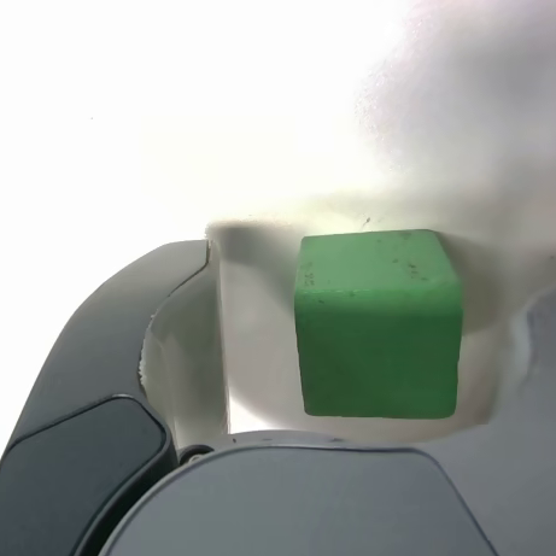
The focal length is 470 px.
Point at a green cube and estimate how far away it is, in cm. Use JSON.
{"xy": [378, 302], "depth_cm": 10.9}
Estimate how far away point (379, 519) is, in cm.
5.2
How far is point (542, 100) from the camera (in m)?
0.121
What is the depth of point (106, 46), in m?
0.139
